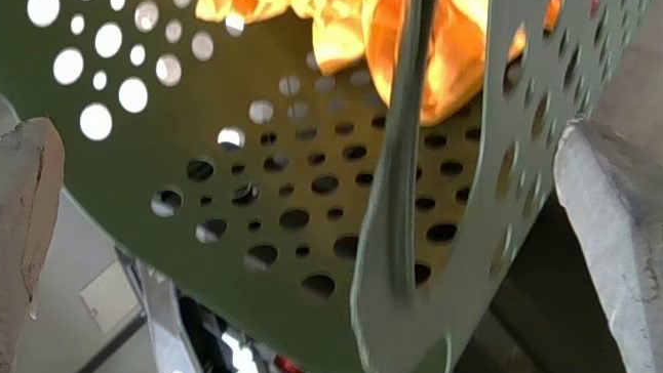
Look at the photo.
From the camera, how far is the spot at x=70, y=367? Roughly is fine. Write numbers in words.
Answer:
one hundred thirty-two centimetres
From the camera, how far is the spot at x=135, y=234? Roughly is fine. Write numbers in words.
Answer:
thirty-nine centimetres
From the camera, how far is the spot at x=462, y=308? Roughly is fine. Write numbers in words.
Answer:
twenty-three centimetres
